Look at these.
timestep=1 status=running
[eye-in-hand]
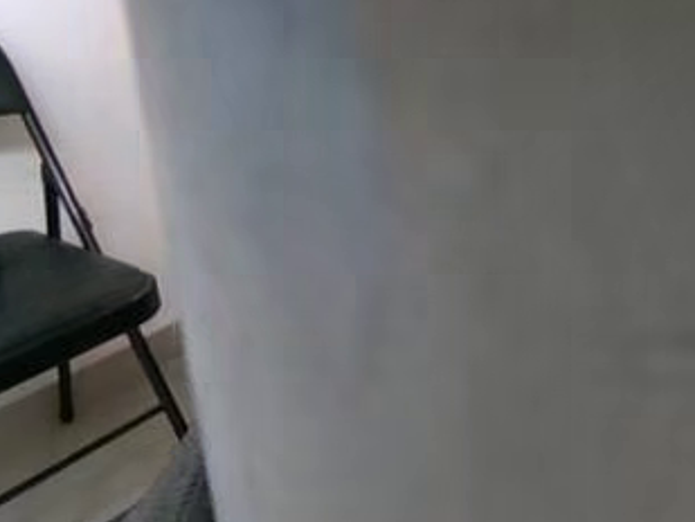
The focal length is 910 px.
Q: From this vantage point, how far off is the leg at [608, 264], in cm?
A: 4.7 cm
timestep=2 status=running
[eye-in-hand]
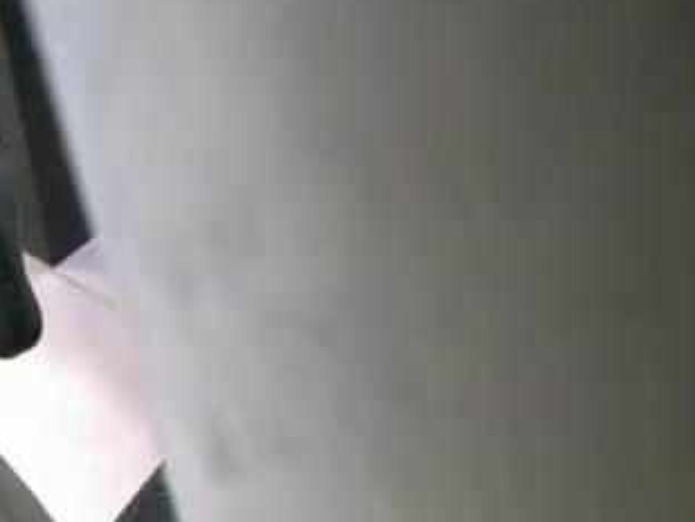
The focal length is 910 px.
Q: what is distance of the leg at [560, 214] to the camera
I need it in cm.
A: 4.8 cm
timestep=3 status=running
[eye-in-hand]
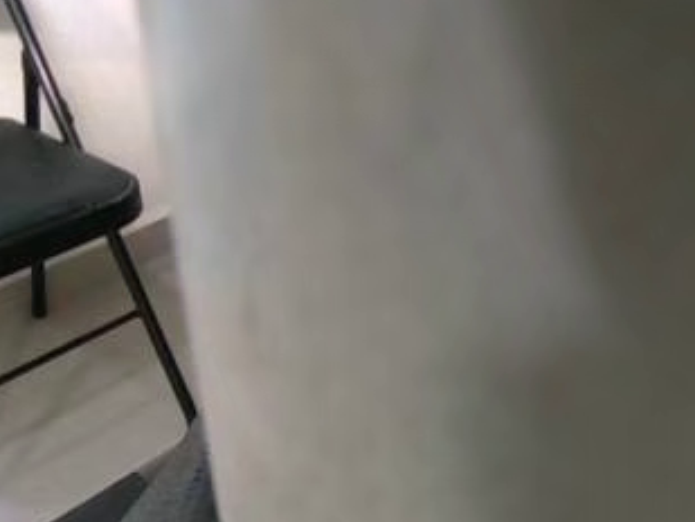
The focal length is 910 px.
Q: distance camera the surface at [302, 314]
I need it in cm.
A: 5.5 cm
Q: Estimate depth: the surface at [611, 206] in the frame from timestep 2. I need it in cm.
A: 4.7 cm
